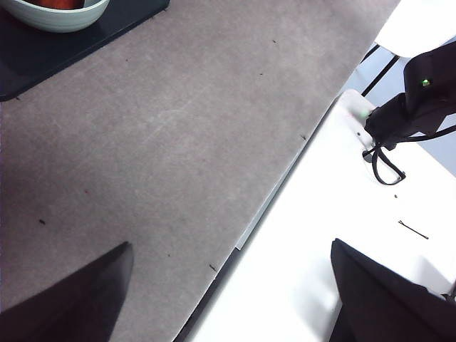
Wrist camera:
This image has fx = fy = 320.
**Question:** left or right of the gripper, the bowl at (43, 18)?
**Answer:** left

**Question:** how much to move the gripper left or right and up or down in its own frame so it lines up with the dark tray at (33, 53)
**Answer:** left 19.9 centimetres / up 6.8 centimetres

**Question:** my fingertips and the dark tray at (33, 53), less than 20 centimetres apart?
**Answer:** no

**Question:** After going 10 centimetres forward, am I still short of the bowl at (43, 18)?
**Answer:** yes

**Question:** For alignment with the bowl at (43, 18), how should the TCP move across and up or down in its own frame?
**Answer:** left 17.5 centimetres / up 9.9 centimetres

